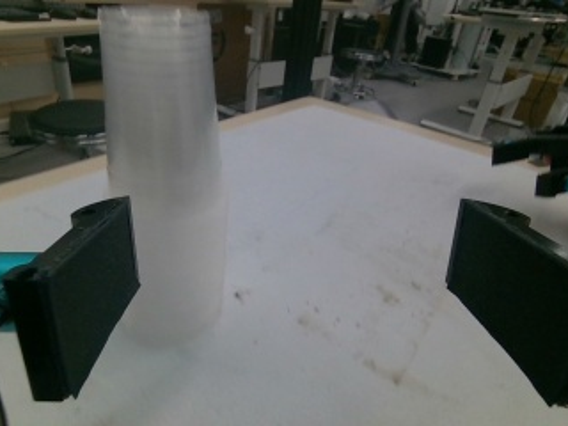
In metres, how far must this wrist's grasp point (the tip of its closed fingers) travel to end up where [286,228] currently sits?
0.26

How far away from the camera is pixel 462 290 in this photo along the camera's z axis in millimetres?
104

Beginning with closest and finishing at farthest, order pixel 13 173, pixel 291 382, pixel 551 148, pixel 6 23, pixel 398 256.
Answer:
pixel 291 382 → pixel 398 256 → pixel 551 148 → pixel 6 23 → pixel 13 173

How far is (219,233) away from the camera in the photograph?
0.747 feet

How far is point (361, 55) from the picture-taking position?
9.248 feet

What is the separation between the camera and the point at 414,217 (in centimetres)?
42.0

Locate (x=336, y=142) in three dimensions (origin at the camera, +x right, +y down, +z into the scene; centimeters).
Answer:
(7.7, -10.5, 58.5)

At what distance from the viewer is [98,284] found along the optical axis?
0.261 feet

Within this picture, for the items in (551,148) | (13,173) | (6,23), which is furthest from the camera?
(13,173)

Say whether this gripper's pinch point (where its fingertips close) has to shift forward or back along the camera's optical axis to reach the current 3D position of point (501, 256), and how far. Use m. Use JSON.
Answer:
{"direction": "back", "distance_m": 0.025}

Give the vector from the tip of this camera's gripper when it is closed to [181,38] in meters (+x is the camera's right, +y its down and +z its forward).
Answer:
(-0.046, -0.084, 0.051)

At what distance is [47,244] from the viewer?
0.993 feet

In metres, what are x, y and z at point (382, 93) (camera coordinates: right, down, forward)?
(0.889, -1.091, 3.569)

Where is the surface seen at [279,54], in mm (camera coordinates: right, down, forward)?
(-32, -1035, 2510)

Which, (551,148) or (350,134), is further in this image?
(350,134)

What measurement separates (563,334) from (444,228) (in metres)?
0.36

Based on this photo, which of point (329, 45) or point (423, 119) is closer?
point (329, 45)

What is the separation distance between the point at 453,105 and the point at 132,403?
3.78 meters

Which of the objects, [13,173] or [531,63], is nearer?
[13,173]

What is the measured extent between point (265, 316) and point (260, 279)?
38 mm

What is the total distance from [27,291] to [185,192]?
0.443 ft

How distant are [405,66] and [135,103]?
4.79 meters

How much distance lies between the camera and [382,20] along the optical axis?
13.683ft

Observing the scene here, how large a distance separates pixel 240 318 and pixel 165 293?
0.07 metres

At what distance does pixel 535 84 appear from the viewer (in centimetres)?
306.1

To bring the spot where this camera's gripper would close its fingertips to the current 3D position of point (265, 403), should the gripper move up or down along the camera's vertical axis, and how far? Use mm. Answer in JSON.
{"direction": "down", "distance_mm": 100}

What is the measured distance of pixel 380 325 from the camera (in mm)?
279
